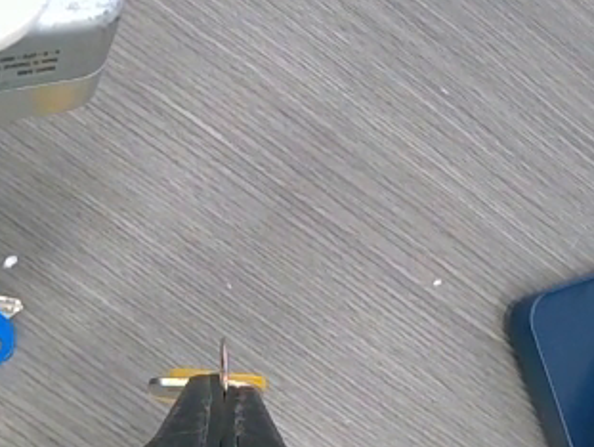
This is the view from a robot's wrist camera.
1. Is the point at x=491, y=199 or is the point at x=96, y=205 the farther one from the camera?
the point at x=491, y=199
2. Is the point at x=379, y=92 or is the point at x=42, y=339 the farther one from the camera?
the point at x=379, y=92
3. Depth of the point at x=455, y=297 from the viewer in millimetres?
about 321 millimeters
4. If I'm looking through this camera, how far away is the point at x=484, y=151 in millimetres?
about 350 millimeters
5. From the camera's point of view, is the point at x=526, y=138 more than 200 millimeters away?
yes
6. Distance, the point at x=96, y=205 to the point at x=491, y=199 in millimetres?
about 173 millimeters
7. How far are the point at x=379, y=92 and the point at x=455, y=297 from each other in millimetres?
about 95 millimeters
